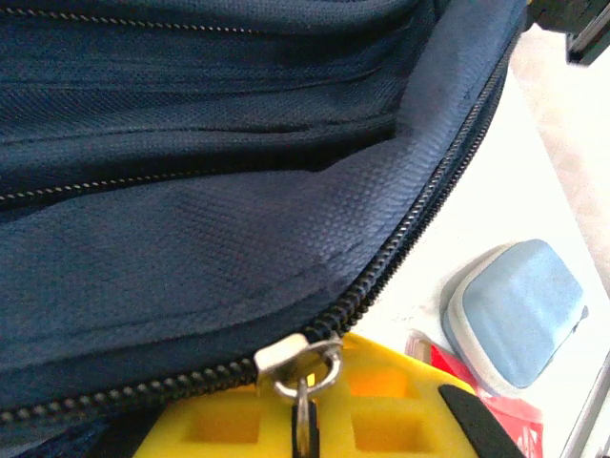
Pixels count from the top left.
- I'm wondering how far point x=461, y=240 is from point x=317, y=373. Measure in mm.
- 282 mm
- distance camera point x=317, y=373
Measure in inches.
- 2.6 in
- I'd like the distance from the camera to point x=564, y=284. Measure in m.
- 0.323 m
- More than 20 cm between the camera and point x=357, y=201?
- no
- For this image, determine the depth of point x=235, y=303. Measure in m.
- 0.068 m
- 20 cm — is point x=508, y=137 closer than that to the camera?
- no
